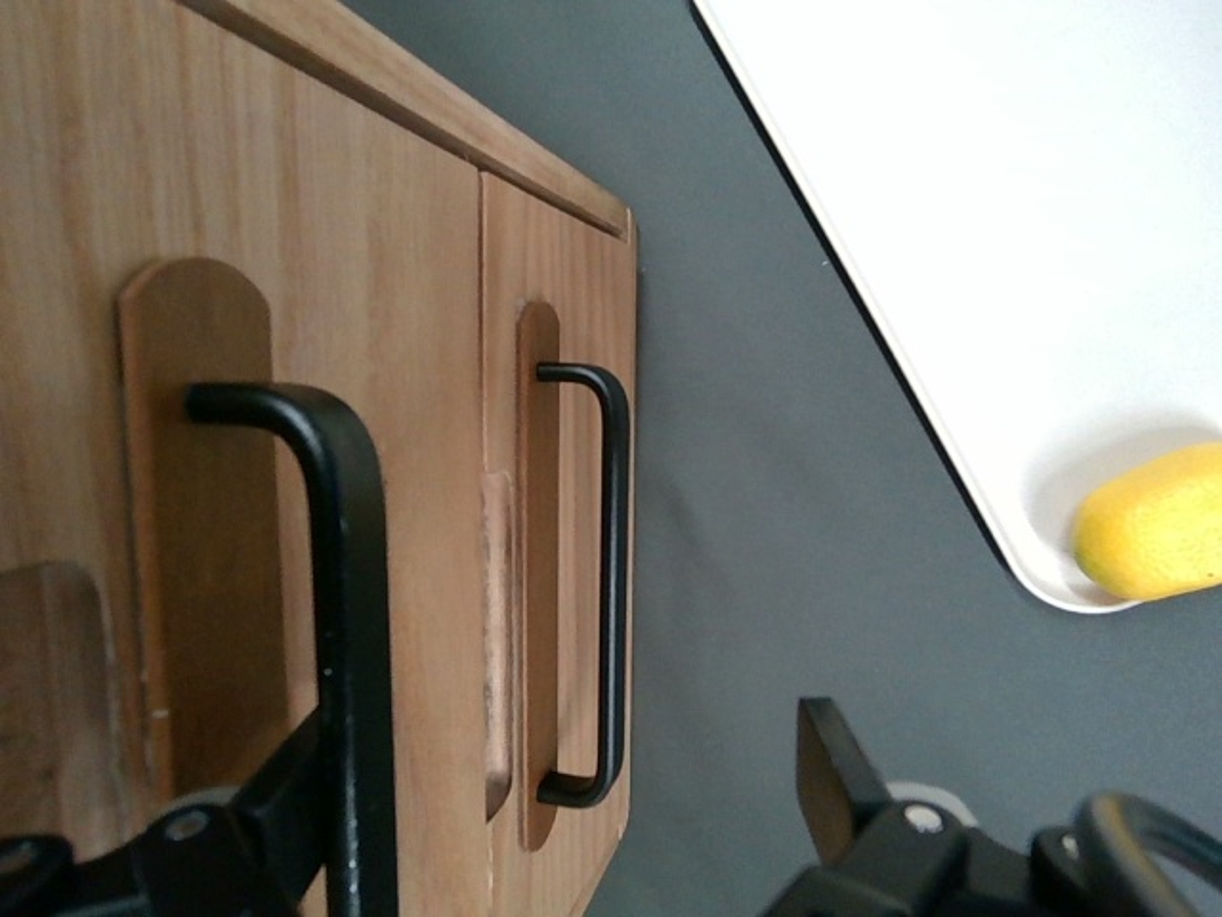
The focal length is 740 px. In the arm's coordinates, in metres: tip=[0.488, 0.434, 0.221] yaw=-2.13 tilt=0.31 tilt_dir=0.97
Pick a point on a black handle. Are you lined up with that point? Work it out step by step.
Black handle: at (569, 791)
Spot straight below the gripper: (747, 507)
Gap right in the picture: about -0.048 m
Gap up in the picture: about -0.089 m
Picture right, in the arm's axes = (cos(yaw), sin(yaw)) = (cos(-2.13), sin(-2.13)) = (-0.531, -0.848)
Picture up, in the arm's axes = (-sin(yaw), cos(yaw)) = (0.848, -0.531)
Move = gap right * picture right + gap up * picture up = -0.048 * (-0.531, -0.848) + (-0.089) * (0.848, -0.531) = (-0.050, 0.088) m
New position = tip + move = (0.488, 0.434) + (-0.050, 0.088) = (0.438, 0.522) m
Distance to move = sqrt((-0.050)^2 + 0.088^2) = 0.101 m
Lined up (within 0.02 m)? 0.101 >= 0.02, so no
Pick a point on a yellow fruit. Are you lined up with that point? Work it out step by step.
Yellow fruit: at (1148, 530)
Spot straight below the gripper: (747, 507)
Gap right in the picture: about 0.164 m
Gap up in the picture: about 0.006 m (measured in the arm's xy plane; from this camera angle, the point appears below the landing spot)
Picture right, in the arm's axes = (cos(yaw), sin(yaw)) = (cos(-2.13), sin(-2.13)) = (-0.531, -0.848)
Picture up, in the arm's axes = (-sin(yaw), cos(yaw)) = (0.848, -0.531)
Move = gap right * picture right + gap up * picture up = 0.164 * (-0.531, -0.848) + 0.006 * (0.848, -0.531) = (-0.082, -0.142) m
New position = tip + move = (0.488, 0.434) + (-0.082, -0.142) = (0.406, 0.292) m
Distance to move = sqrt((-0.082)^2 + (-0.142)^2) = 0.164 m
Lined up (within 0.02 m)? 0.164 >= 0.02, so no
